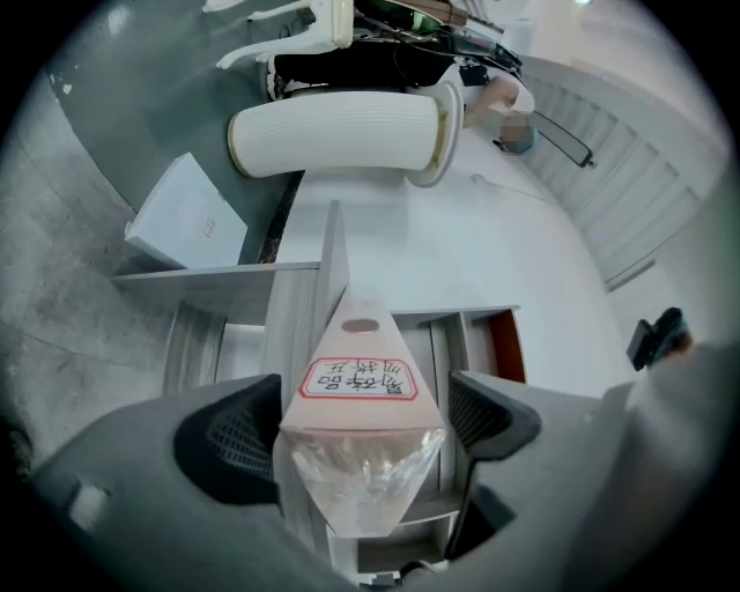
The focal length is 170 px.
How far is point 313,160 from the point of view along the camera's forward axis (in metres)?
0.581

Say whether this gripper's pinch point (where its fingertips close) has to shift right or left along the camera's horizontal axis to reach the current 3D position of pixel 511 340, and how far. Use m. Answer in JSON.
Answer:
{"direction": "right", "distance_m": 0.473}

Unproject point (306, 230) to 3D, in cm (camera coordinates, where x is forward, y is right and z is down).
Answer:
(78.0, -29.5, -28.3)

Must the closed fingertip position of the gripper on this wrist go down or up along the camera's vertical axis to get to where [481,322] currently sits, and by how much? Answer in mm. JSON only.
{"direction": "down", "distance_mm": 71}

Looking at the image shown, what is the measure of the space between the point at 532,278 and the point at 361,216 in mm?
965

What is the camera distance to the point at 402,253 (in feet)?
2.435

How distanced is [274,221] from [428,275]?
0.798m

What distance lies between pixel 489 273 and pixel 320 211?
2.908 ft

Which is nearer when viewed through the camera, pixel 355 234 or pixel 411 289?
pixel 411 289

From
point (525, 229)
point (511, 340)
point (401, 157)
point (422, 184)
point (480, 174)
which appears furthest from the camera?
point (480, 174)

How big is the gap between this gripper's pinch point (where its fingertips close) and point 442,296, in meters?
0.622

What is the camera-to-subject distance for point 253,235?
0.666 metres

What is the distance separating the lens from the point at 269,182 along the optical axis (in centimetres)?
73.9

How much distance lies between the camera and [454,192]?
979 mm

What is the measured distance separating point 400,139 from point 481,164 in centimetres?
133.8

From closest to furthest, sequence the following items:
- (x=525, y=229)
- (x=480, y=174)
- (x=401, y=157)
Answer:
(x=401, y=157) < (x=525, y=229) < (x=480, y=174)

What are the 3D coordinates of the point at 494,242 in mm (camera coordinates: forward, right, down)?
(817, 679, -261)

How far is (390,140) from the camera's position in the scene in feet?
1.650

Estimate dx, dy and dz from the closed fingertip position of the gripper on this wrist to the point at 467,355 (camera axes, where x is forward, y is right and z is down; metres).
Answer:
(0.317, 0.262, 0.126)

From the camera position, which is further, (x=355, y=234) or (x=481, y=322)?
(x=355, y=234)

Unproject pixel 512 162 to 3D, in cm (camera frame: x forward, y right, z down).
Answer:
(142.5, 168.3, -150.3)

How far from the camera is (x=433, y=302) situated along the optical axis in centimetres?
65.1

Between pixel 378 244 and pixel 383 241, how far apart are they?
0.030m

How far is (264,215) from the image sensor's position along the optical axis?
2.392 feet

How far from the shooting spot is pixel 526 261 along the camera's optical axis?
77.8 centimetres

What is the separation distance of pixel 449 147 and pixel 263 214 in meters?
0.818

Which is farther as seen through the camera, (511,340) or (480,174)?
(480,174)
